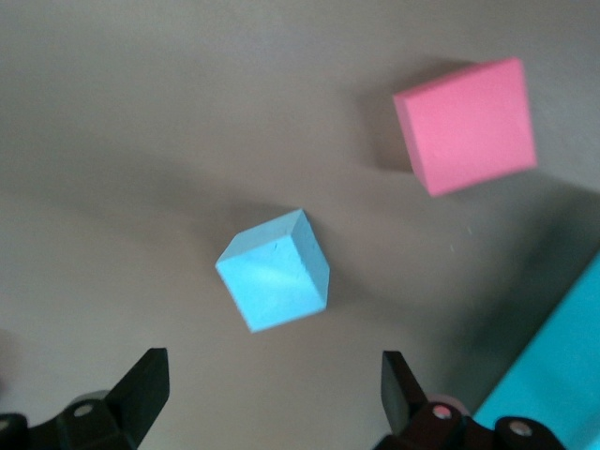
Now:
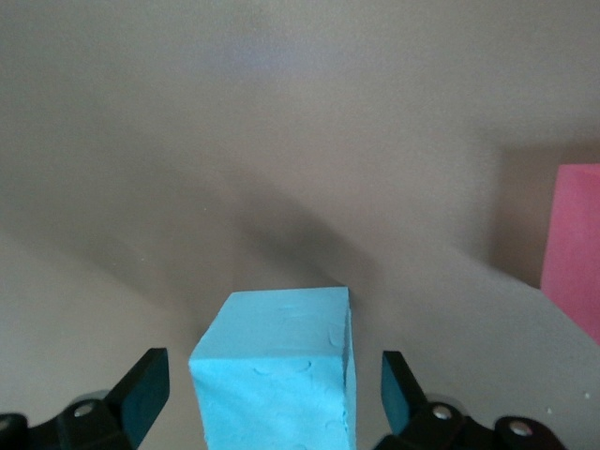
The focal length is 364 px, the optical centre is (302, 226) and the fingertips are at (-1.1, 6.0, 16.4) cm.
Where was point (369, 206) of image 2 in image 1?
[297, 156]
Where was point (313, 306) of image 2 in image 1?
[281, 223]
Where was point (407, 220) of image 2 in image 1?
[321, 156]
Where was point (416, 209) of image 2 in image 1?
[324, 148]
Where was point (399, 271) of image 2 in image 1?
[329, 188]
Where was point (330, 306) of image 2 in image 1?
[290, 220]
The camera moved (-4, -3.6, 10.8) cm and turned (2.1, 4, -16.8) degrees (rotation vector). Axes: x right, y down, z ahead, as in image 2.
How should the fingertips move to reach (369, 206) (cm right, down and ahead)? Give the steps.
Match in image 1: (297, 156)
Lens distortion: small
Corrected for the turn = (297, 156) rotated by (-2.1, -4, 16.8) degrees = (290, 167)
Disparity in x = 290 − 369 = -79 px
Pixels from centre = 290 − 302 = -12 px
Depth = (focal length × move right − pixels from centre × move ahead) / disparity = (364 × (-4) − (-12) × 10.8) / (-79) = (-1456 − (-129.6)) / (-79) = -1326.4 / (-79) = 16.8 cm
Right of the camera = (x − centre x) × depth / focal length = (369 − 302) × 16.8 / 364 = 3.1 cm
Down from the camera = (y − centre y) × depth / focal length = (206 − 226) × 16.8 / 364 = -0.9 cm
From the fingertips = (right, down, depth) − fingertips = (3.1, -0.9, 16.8) − (-1.1, 6.0, 16.4) = (4.2, -6.9, 0.4) cm
Would the fingertips close on that exact spot? no
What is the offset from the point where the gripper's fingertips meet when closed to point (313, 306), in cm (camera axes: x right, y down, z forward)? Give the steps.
Match in image 1: (281, 223)
Lens distortion: small
Corrected for the turn = (281, 223) rotated by (-2.1, -4, 16.8) degrees = (256, 226)
Disparity in y = 226 − 306 = -80 px
Pixels from centre = 226 − 226 = 0 px
Depth = (focal length × move down − pixels from centre × move ahead) / disparity = (364 × (-3.6) − 0 × 10.8) / (-80) = (-1310.4 − 0) / (-80) = -1310.4 / (-80) = 16.4 cm
Right of the camera = (x − centre x) × depth / focal length = (313 − 302) × 16.4 / 364 = 0.5 cm
Down from the camera = (y − centre y) × depth / focal length = (306 − 226) × 16.4 / 364 = 3.6 cm
From the fingertips = (right, down, depth) − fingertips = (0.5, 3.6, 16.4) − (-1.1, 6.0, 16.4) = (1.6, -2.4, 0.0) cm
Would the fingertips close on that exact spot? no
